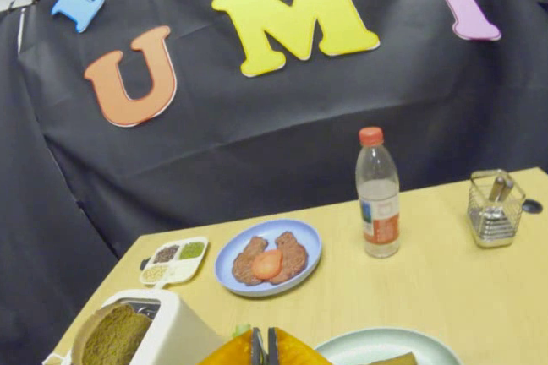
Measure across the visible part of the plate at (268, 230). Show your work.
Actual size ≈ 21.2 cm
Edges: (219, 281), (319, 235)
Size in pixels = sqrt((319 - 219)^2 + (281 - 235)^2) = 110 px
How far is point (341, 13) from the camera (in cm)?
48.1
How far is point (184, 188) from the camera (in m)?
0.80
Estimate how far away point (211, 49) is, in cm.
58.6
